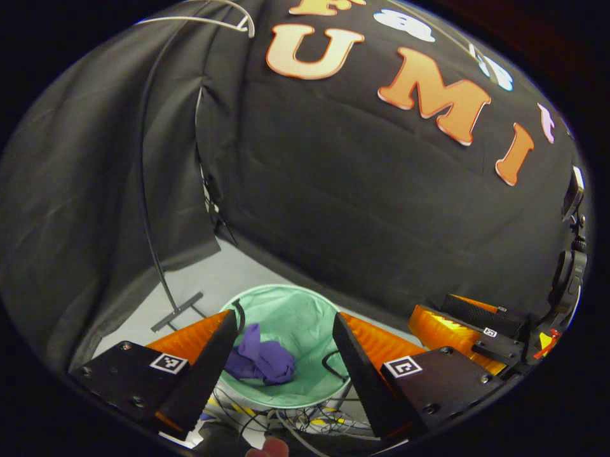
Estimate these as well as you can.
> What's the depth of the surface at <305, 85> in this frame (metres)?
The camera is 0.544 m from the surface at <305, 85>.
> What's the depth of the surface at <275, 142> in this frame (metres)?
The camera is 0.707 m from the surface at <275, 142>.
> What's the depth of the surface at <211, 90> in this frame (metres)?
The camera is 0.599 m from the surface at <211, 90>.
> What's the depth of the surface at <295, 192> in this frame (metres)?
The camera is 0.801 m from the surface at <295, 192>.
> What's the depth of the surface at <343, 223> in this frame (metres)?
The camera is 0.806 m from the surface at <343, 223>.
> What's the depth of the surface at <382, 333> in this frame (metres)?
The camera is 0.115 m from the surface at <382, 333>.
